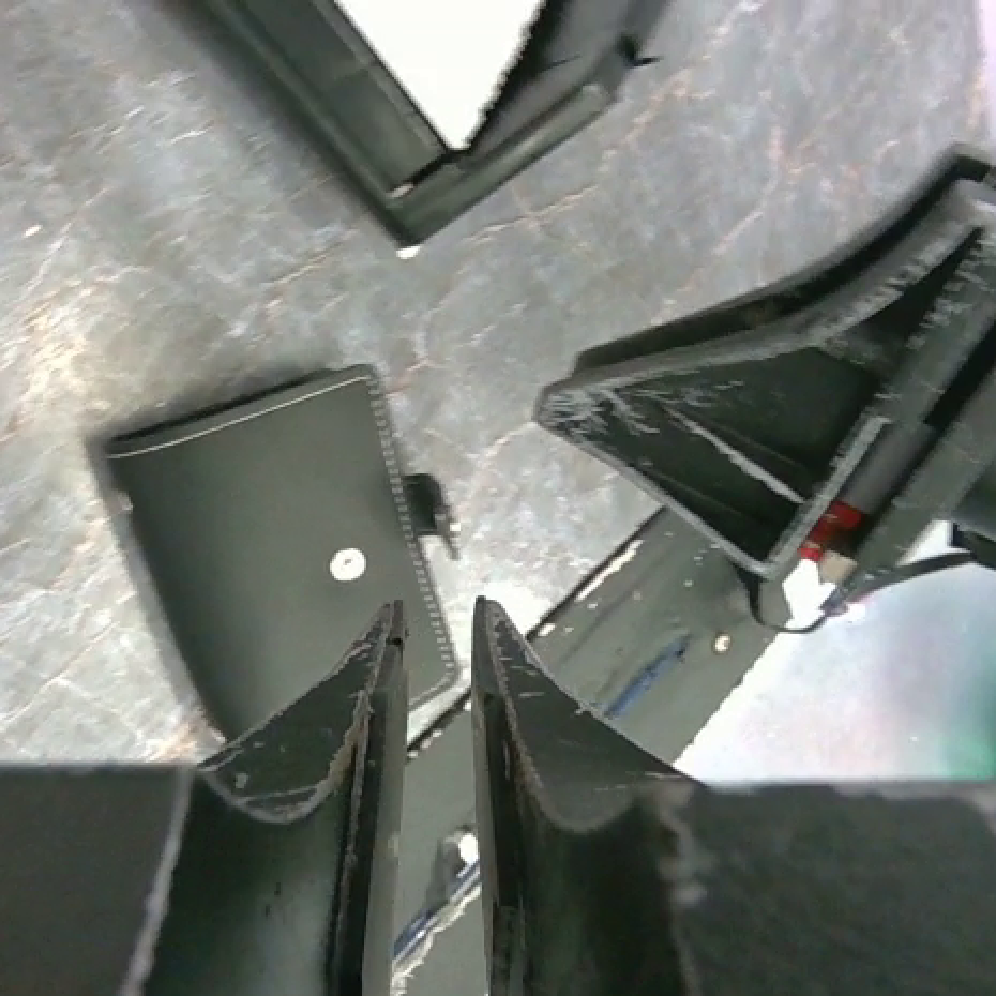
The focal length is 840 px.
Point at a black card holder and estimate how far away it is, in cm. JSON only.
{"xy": [268, 508], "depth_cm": 23.2}
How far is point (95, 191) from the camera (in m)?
0.21
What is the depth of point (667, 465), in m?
0.23
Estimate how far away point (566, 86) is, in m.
0.21
